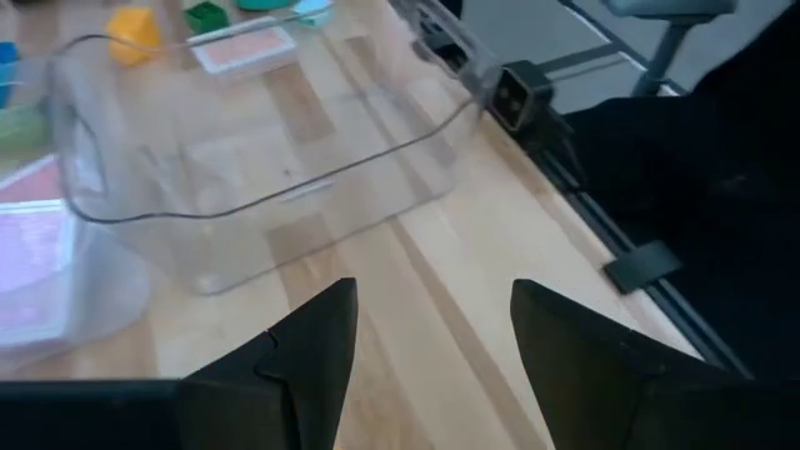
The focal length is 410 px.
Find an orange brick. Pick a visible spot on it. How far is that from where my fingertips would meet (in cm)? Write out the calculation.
Where the fingertips would meet: at (440, 299), depth ≈ 11.0 cm
Orange brick: at (131, 30), depth ≈ 40.0 cm
Forward = object depth − fingertip depth = 40.0 − 11.0 = 29.0 cm
Right of the fingertips ≈ -28.0 cm
Down from the fingertips ≈ -21.7 cm
Total distance = √(forward² + right² + down²) = √(29.0² + (-28.0)² + (-21.7)²) = 45.8 cm
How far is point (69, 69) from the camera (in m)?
0.410
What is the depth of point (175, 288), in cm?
28.0
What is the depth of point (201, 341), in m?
0.259
